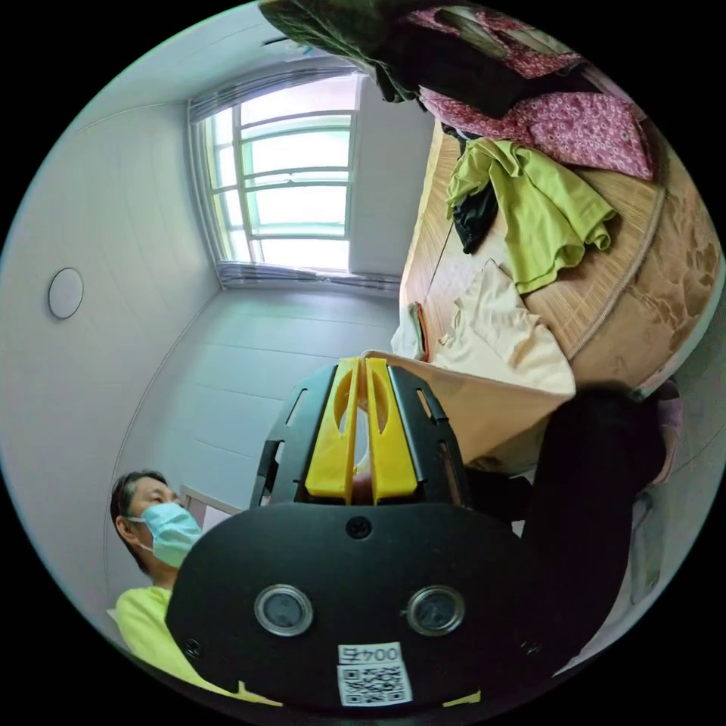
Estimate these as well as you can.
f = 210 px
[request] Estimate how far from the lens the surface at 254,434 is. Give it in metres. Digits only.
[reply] 2.08
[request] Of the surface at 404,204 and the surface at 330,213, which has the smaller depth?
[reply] surface at 404,204
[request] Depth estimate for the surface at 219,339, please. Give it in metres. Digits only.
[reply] 2.74
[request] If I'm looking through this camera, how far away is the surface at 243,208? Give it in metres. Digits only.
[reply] 2.38
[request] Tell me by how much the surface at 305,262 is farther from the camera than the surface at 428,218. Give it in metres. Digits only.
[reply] 1.81
